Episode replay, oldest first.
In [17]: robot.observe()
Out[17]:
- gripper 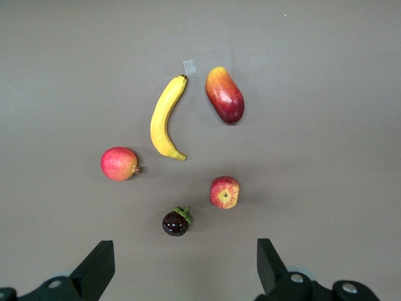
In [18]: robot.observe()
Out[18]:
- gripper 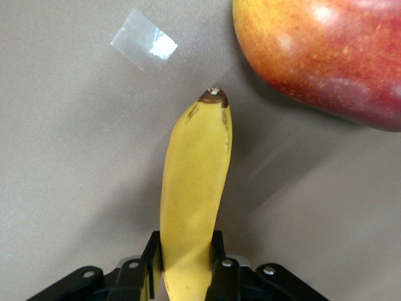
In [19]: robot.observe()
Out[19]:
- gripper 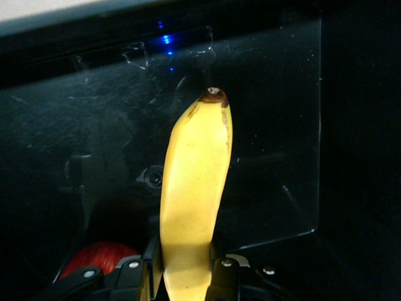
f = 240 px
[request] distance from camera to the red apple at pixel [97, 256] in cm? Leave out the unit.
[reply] 21.1
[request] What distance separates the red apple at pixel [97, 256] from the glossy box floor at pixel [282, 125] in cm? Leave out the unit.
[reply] 19.6
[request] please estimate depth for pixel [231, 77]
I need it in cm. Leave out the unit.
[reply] 18.1
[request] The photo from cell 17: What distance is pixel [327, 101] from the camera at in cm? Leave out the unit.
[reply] 52.9
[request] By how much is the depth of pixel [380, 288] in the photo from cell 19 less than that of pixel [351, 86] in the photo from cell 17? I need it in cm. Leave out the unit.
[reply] 32.2
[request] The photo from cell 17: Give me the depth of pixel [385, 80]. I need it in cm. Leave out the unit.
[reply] 51.4
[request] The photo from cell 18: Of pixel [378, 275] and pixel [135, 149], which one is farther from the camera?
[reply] pixel [378, 275]
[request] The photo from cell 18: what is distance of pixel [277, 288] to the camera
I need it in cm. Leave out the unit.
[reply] 9.7
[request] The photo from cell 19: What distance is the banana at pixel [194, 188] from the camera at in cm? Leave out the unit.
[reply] 13.1
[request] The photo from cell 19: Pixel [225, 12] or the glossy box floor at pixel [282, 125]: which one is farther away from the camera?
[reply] glossy box floor at pixel [282, 125]
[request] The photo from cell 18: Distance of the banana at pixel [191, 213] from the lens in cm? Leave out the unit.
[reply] 13.1
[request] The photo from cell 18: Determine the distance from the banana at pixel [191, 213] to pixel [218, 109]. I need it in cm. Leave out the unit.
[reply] 5.7
